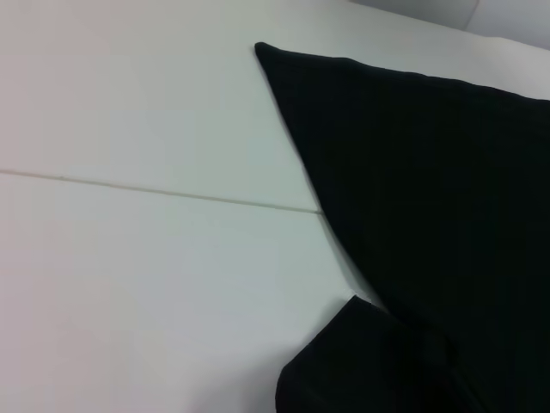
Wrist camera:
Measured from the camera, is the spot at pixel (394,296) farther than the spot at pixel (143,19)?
no
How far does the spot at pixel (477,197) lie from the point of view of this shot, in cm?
46.4
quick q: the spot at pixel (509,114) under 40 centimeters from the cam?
no
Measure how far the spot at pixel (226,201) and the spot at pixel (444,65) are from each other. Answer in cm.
49.3
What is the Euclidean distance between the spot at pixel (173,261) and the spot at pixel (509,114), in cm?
48.3
